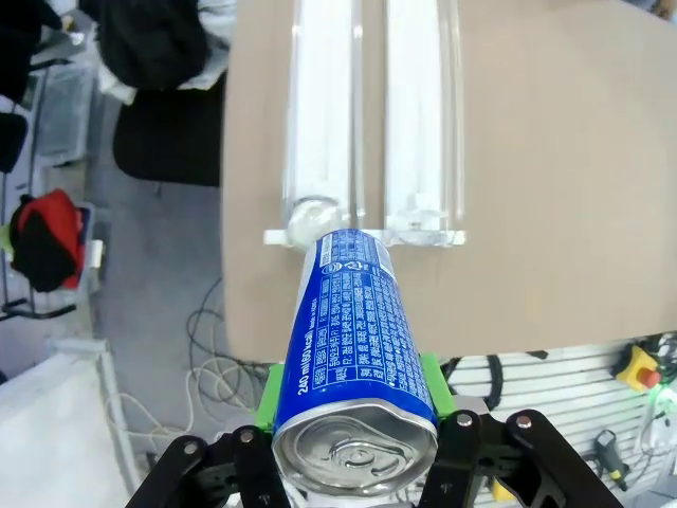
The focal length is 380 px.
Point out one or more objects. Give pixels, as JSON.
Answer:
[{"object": "blue can", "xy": [355, 319]}]

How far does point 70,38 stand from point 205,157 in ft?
3.53

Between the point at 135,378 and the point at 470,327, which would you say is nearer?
the point at 470,327

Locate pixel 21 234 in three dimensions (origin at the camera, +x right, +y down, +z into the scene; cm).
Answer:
(-117.7, -9.5, 107.8)

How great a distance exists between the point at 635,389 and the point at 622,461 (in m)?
0.22

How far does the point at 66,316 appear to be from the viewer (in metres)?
1.43

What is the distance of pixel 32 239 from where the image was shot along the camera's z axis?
109.1 centimetres

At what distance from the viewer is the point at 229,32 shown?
29.63 inches

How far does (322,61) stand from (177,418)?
1.54 metres

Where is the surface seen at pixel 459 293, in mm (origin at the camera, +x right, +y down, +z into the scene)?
(158, 44, 484)

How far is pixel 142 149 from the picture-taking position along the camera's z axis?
37.20 inches

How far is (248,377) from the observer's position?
1.44 meters

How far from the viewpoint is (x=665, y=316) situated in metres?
0.49

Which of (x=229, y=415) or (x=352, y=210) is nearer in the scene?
(x=352, y=210)

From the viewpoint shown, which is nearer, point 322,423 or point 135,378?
point 322,423

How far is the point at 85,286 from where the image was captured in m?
1.28

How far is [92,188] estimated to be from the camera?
1371mm

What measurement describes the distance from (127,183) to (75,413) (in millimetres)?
966
